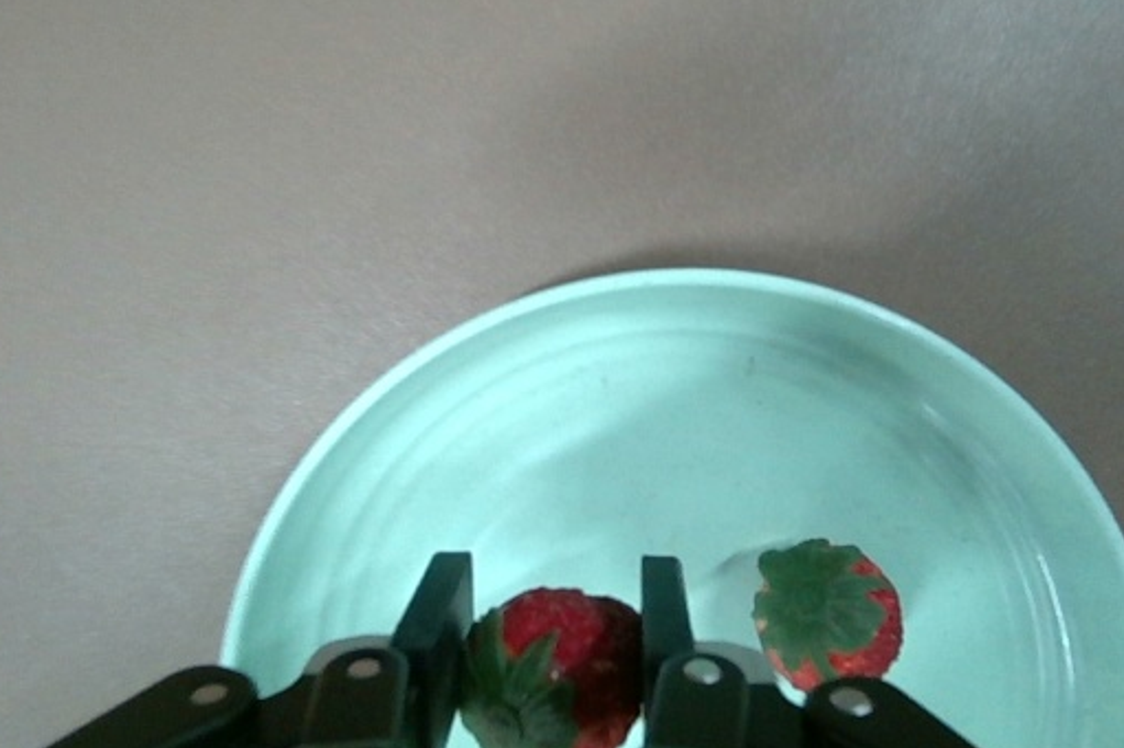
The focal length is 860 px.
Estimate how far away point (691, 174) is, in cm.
19.7
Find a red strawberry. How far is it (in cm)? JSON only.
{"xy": [828, 612], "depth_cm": 17.1}
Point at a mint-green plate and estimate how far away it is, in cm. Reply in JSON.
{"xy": [711, 419], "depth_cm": 19.3}
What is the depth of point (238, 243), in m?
0.201
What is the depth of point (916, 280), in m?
0.197
